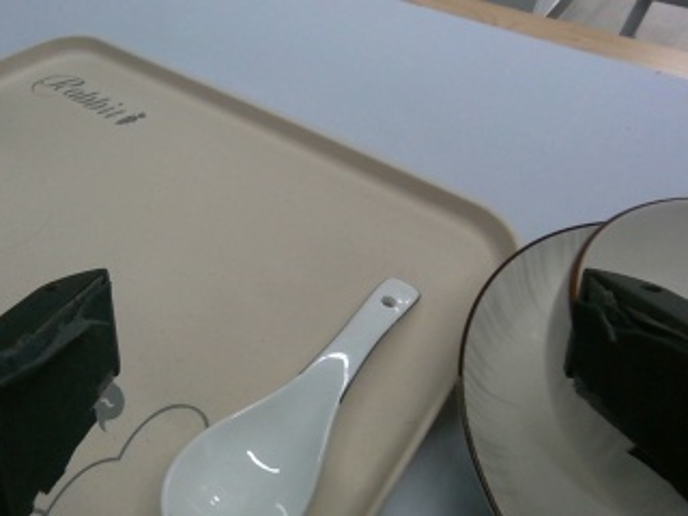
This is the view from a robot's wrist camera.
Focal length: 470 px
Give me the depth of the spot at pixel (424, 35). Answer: approx. 39.7 cm
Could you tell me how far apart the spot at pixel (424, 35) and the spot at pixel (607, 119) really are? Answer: approx. 16.0 cm
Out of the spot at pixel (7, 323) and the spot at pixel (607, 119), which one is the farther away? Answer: the spot at pixel (607, 119)
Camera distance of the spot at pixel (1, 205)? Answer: approx. 24.1 cm
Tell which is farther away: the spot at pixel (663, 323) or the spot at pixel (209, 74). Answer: the spot at pixel (209, 74)
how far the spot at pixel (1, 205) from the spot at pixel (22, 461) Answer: approx. 24.0 cm
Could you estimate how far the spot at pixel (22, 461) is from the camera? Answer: approx. 5.9 cm
